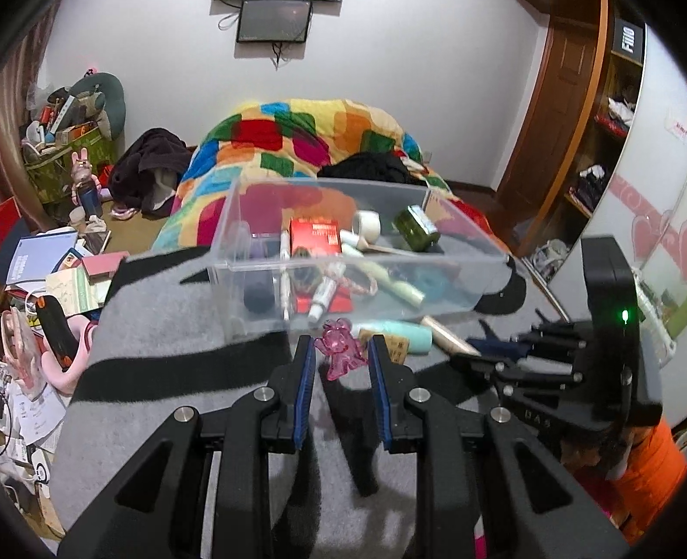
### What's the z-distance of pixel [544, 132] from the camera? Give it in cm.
146.5

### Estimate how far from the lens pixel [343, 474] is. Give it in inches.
5.2

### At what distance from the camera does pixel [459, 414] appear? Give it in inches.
2.8

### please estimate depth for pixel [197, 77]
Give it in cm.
107.2

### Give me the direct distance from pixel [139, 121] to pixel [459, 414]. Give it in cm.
197.7

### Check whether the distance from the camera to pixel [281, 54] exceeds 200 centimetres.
No.

